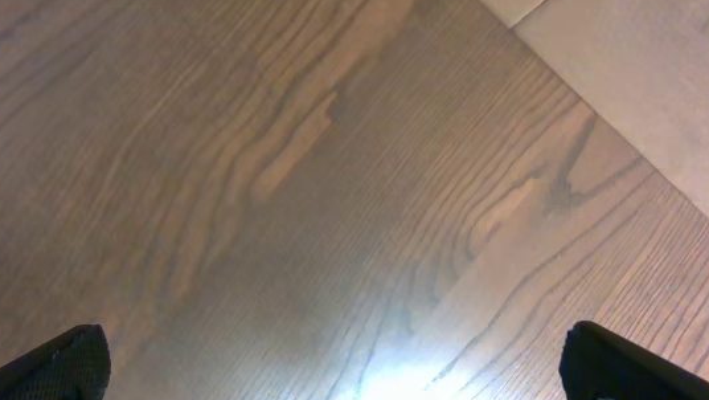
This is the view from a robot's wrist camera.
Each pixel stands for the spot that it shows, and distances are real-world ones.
**Question:** Distance of point (x=679, y=231) relative to point (x=557, y=114)?
**Answer:** 17.0 cm

**Question:** Distance of point (x=192, y=317) relative to point (x=369, y=184)?
**Answer:** 19.3 cm

**Question:** Distance of point (x=347, y=155) relative to point (x=102, y=215)?
**Answer:** 21.6 cm

**Question:** What is the distance between the camera and point (x=369, y=184)?
**Answer:** 38.8 cm

**Question:** Do you think point (x=102, y=215) or point (x=557, y=114) is closer to the camera?
**Answer:** point (x=102, y=215)

**Question:** Which object has the greater depth, point (x=679, y=231) or point (x=192, y=317)?
**Answer:** point (x=679, y=231)

